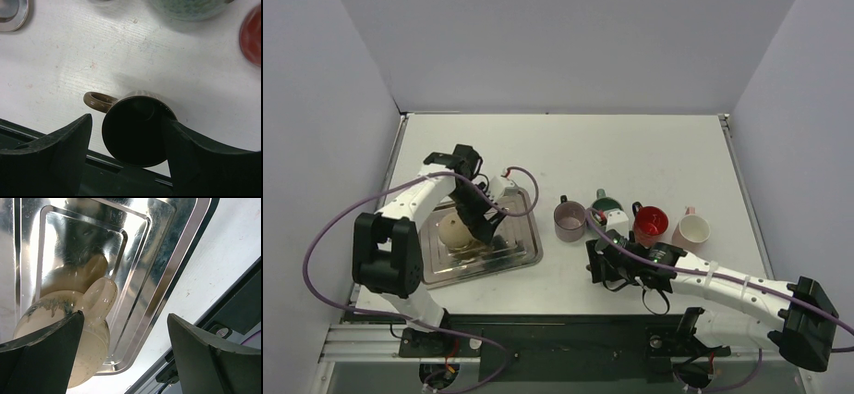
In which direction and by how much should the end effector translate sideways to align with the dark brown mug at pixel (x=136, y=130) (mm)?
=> 11 mm right
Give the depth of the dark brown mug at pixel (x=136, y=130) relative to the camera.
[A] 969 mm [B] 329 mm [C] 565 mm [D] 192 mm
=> [D]
